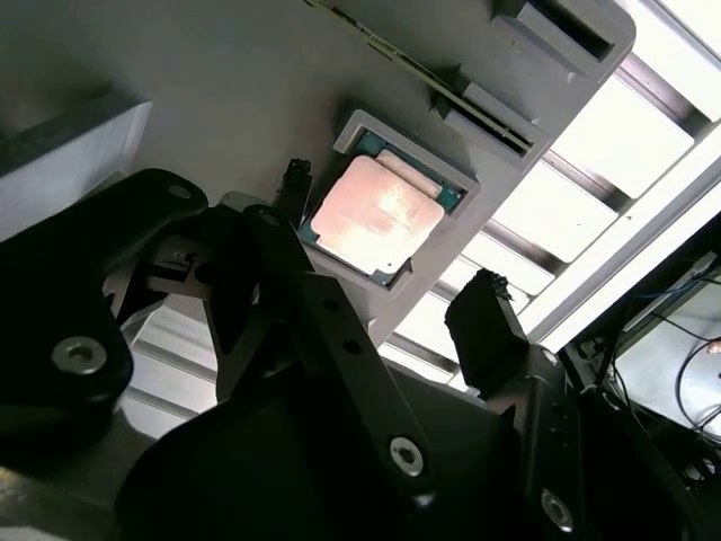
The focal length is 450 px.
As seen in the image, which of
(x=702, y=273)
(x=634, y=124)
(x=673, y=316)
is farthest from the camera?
(x=673, y=316)

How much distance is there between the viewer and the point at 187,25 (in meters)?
0.156

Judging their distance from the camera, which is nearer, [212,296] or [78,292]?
[78,292]

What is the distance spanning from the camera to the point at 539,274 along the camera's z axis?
0.714 ft

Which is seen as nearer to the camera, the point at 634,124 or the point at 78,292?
the point at 78,292

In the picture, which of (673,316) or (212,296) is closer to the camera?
(212,296)

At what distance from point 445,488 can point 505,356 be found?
0.207 ft

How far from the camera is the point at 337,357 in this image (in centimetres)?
7.4

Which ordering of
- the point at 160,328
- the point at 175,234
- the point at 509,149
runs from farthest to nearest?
1. the point at 160,328
2. the point at 509,149
3. the point at 175,234

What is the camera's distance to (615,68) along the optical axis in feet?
0.521

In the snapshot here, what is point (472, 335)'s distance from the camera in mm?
136

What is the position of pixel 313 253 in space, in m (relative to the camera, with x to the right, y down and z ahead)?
(-0.019, -0.007, 0.191)

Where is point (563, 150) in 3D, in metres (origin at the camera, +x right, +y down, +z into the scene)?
(0.085, -0.049, 0.184)

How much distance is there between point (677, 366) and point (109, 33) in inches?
58.22

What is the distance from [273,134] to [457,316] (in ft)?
0.326

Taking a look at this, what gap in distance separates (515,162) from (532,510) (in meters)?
0.120

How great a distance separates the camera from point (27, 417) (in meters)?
0.052

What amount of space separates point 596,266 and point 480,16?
12.9 centimetres

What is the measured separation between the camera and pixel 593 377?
113.6 cm

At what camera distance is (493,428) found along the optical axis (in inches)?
3.36

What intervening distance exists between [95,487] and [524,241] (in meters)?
0.195

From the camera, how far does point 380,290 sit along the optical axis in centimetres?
20.0

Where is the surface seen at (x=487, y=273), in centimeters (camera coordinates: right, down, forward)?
(4.2, 0.2, 14.7)
